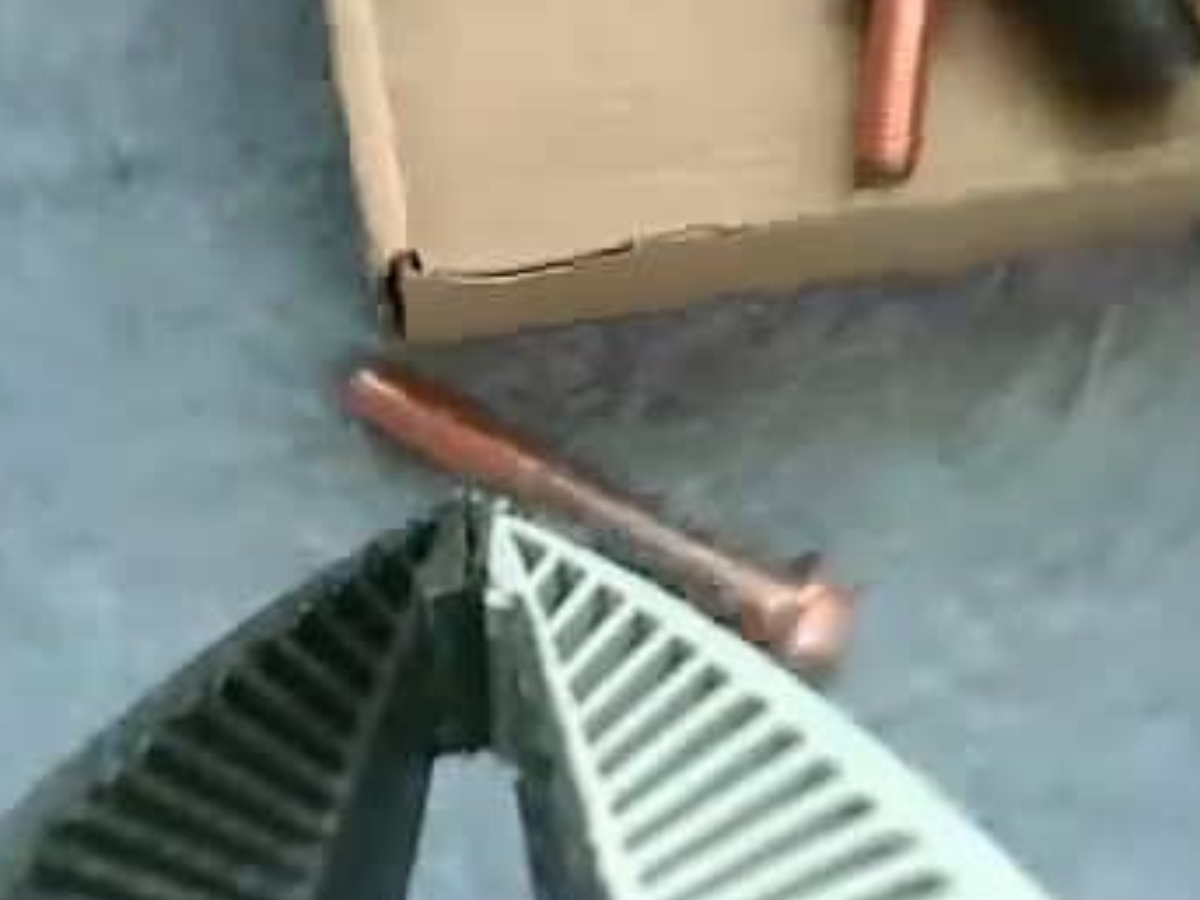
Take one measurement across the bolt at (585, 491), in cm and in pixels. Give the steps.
Actual size ≈ 7.8 cm
Edge pixels: (364, 368), (844, 636)
Size in the image = √((844 - 364)² + (636 - 368)²) = 550 px
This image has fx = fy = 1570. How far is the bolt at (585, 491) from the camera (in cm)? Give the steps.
Distance = focal length × actual size / size in the image = 1570 × 7.8 / 550 = 22.3 cm
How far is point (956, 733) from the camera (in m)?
0.219
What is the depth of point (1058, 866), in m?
0.215
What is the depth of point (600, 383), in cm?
22.9
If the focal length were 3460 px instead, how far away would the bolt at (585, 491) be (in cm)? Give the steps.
Distance = focal length × actual size / size in the image = 3460 × 7.8 / 550 = 49.1 cm
